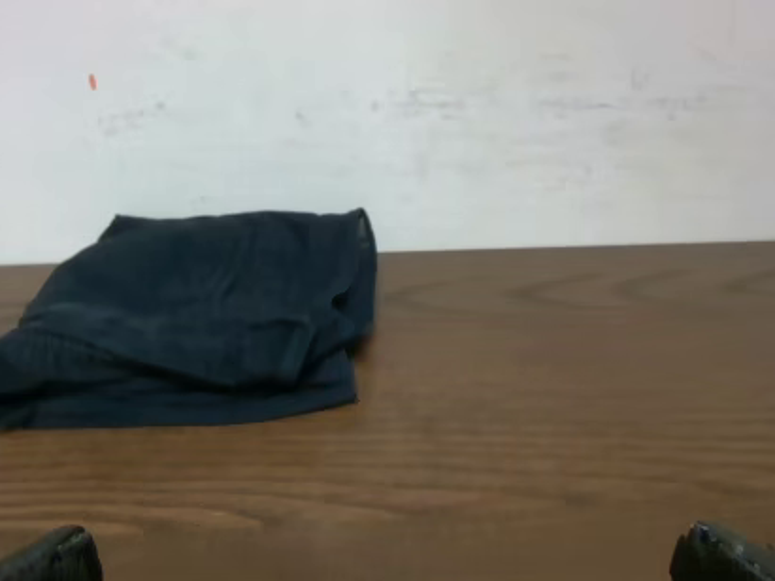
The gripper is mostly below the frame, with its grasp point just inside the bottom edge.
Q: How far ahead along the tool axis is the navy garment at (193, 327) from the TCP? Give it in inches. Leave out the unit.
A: 10.9
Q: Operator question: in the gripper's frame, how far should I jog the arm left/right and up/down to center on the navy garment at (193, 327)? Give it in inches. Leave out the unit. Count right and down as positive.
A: -4.8, 3.5
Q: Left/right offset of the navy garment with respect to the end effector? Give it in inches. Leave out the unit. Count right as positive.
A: -4.8
